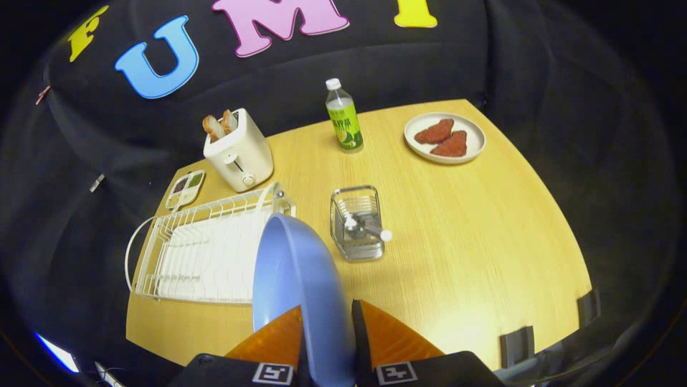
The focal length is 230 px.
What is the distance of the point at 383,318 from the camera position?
0.107m

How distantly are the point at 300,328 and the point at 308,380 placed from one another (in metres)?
0.040

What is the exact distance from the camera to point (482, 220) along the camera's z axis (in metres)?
0.355

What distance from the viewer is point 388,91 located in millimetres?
732

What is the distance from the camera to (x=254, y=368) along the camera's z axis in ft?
0.182

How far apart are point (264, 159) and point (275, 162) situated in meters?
0.076

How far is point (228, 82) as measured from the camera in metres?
0.605

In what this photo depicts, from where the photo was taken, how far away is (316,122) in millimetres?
792

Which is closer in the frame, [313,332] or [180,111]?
[313,332]

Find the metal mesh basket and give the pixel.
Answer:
[357, 222]

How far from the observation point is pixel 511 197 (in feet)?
1.205

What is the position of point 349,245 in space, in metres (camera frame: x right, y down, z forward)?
(0.009, 0.086, 0.336)

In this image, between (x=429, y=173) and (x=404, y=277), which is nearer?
(x=404, y=277)

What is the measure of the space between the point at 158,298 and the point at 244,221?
0.346 metres

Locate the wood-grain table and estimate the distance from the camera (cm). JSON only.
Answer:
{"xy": [482, 243], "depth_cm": 32.6}

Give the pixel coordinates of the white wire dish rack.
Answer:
(203, 258)

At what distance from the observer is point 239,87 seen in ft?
2.060

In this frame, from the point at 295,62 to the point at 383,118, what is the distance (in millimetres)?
334

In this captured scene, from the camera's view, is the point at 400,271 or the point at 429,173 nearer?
the point at 400,271

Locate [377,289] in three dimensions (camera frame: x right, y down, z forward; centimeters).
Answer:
(5.2, 16.4, 32.2)
